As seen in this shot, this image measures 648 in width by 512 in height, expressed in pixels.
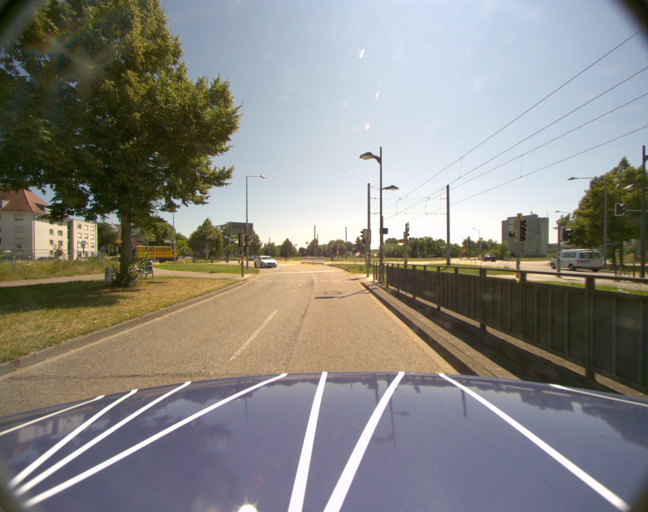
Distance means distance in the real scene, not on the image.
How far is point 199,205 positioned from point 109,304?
26.3 ft

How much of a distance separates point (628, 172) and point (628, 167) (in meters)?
1.55

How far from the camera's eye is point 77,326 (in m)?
5.07

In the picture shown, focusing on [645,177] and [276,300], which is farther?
[645,177]

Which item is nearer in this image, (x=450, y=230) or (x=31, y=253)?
(x=450, y=230)

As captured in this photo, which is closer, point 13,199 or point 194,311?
point 194,311

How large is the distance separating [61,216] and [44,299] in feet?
15.3

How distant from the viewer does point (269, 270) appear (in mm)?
23202

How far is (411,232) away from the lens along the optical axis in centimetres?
1444

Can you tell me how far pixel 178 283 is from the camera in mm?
13252

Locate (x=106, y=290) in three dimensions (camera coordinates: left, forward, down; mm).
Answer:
(9107, 9476, 1309)

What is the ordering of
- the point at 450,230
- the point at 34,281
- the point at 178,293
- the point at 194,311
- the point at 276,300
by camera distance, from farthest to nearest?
the point at 450,230, the point at 34,281, the point at 178,293, the point at 276,300, the point at 194,311

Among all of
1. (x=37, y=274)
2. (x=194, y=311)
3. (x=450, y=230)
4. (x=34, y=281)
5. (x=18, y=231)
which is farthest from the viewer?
(x=18, y=231)

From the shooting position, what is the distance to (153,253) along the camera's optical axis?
48.3 meters

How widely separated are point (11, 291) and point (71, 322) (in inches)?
348

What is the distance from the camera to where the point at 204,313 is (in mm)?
6719

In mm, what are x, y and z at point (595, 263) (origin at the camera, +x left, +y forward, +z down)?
(-24098, 20264, 476)

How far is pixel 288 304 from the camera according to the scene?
7.68 metres

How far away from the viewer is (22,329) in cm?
488

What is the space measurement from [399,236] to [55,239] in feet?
280

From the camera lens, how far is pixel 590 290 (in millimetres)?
9639

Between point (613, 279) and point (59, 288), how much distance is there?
30879 mm

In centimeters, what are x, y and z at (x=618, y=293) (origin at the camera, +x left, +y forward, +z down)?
(-1143, 888, 135)
